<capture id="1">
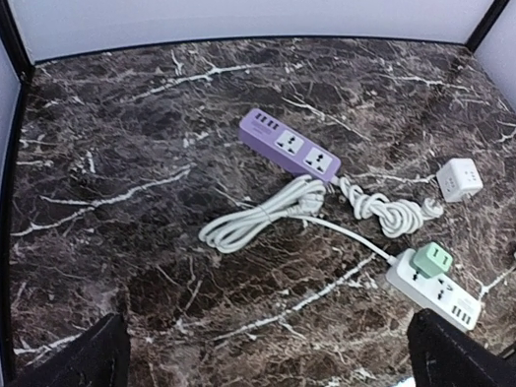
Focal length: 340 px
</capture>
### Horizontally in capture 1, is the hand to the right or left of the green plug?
Left.

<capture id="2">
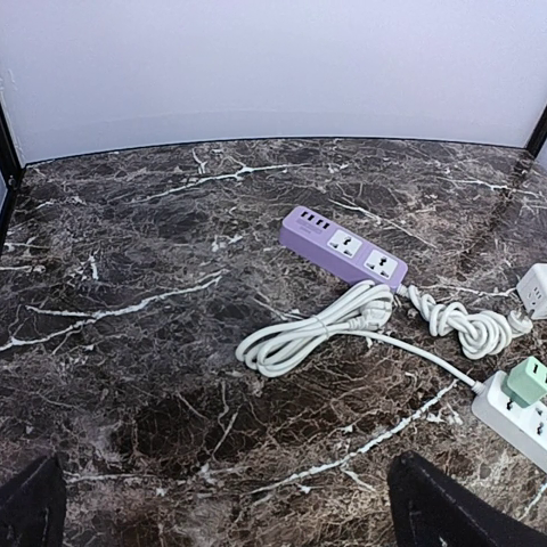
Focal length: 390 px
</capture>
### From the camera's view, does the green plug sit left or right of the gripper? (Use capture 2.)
Right.

